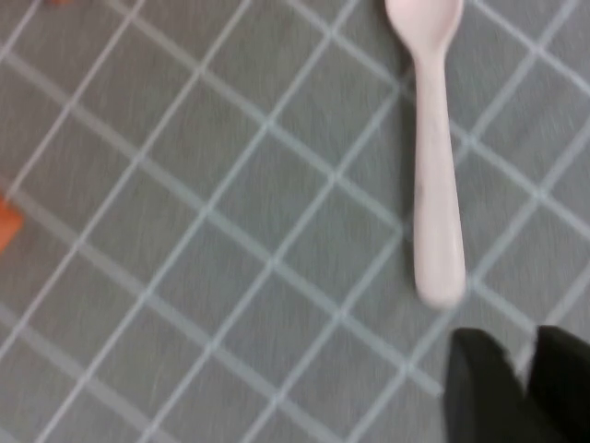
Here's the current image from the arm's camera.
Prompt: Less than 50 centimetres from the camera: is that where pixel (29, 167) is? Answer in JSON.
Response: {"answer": true}

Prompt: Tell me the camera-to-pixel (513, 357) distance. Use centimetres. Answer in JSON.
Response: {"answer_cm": 25.7}

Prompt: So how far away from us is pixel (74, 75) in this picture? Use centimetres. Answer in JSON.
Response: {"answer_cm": 25.4}

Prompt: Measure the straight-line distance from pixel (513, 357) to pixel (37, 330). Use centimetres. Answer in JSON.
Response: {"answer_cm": 22.4}

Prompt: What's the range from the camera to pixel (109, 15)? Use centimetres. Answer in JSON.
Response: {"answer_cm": 25.1}

